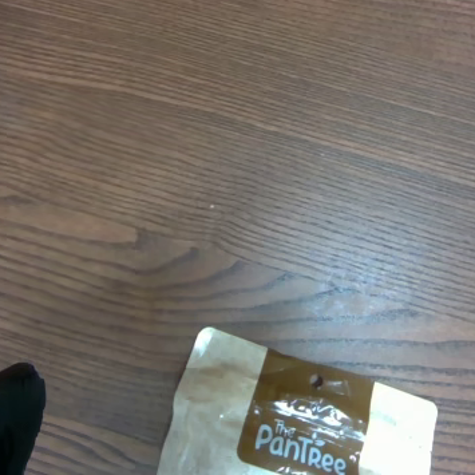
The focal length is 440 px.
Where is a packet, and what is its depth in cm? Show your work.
Location: (280, 415)
Edge pixels: (174, 401), (426, 401)
Span in pixels = 426 - 174 = 252 px
Physical span ~ 15.4 cm
Depth = focal length * physical span / span in pixels = 440 * 15.4 / 252 = 26.9 cm
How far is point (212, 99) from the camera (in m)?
0.295
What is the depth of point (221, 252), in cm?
28.0
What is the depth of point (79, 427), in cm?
26.1
